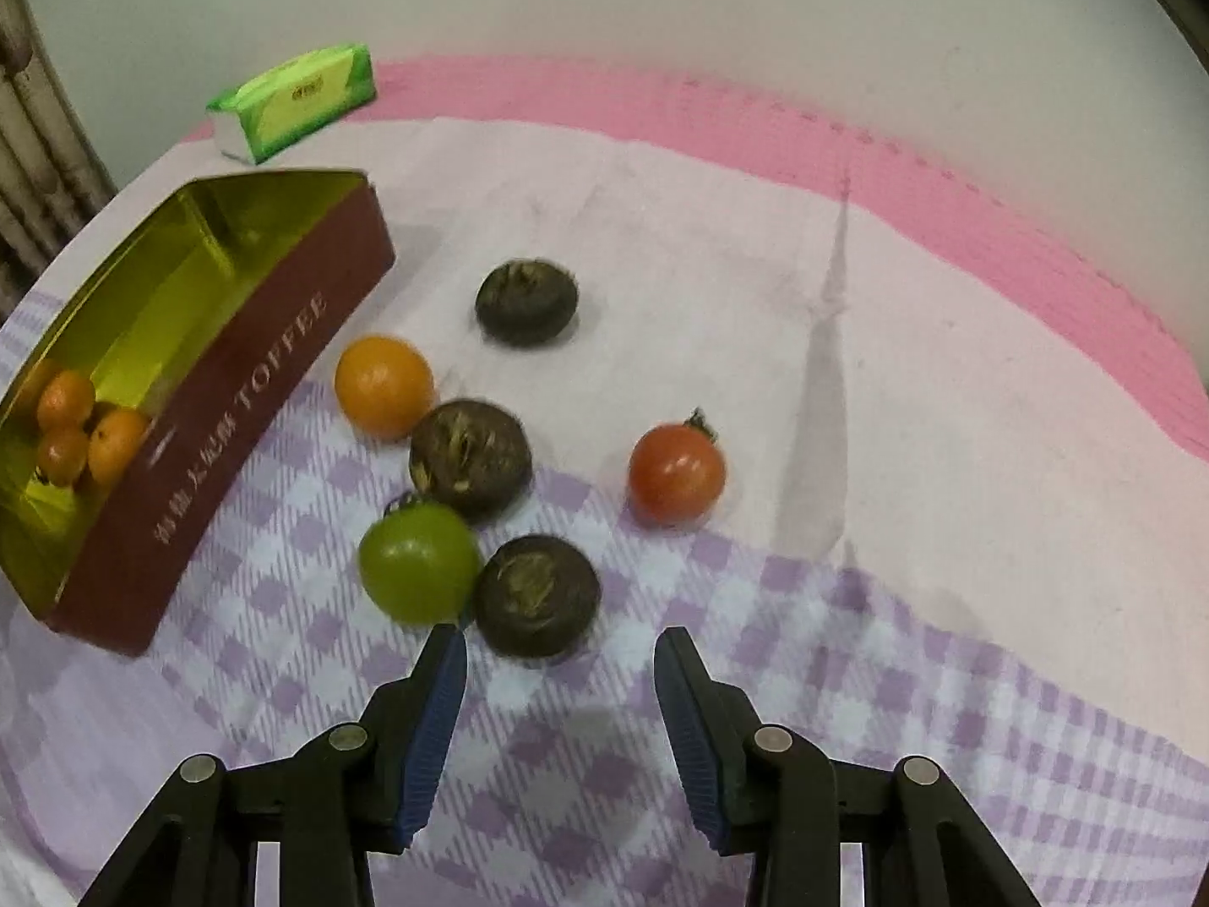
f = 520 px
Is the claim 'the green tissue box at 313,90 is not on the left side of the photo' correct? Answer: no
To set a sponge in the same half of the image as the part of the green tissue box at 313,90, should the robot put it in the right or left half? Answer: left
